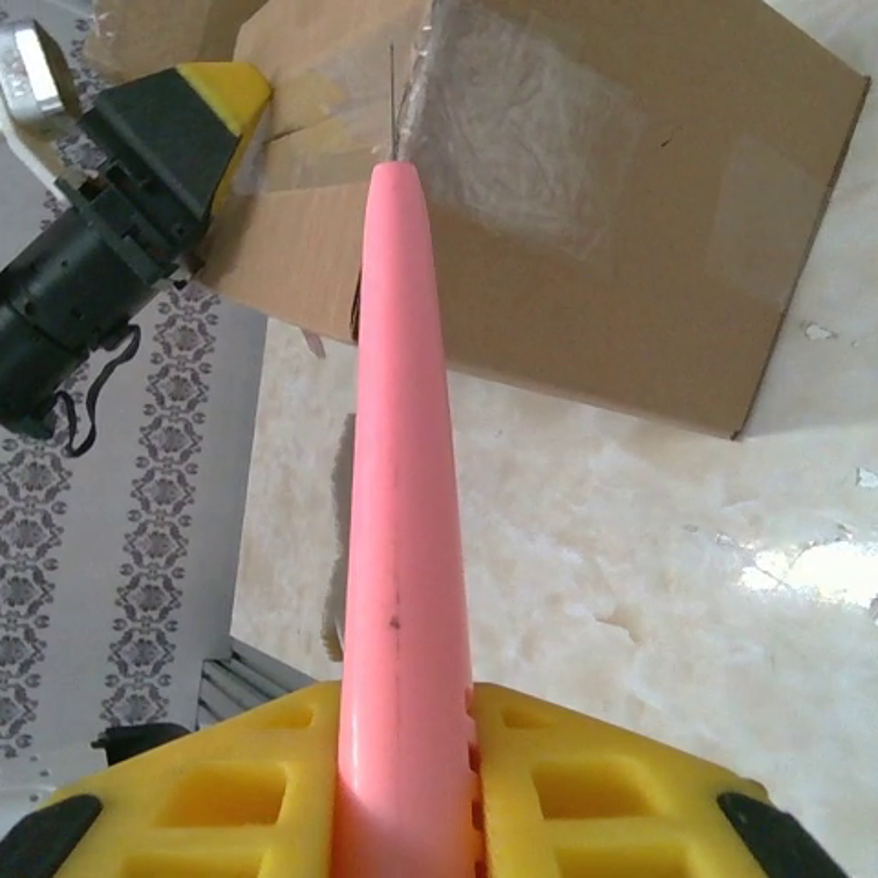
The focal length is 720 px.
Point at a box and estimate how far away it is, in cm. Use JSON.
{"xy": [628, 163], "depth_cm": 21.1}
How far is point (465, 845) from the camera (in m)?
0.062
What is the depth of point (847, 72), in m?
0.241
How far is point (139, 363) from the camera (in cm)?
81.3
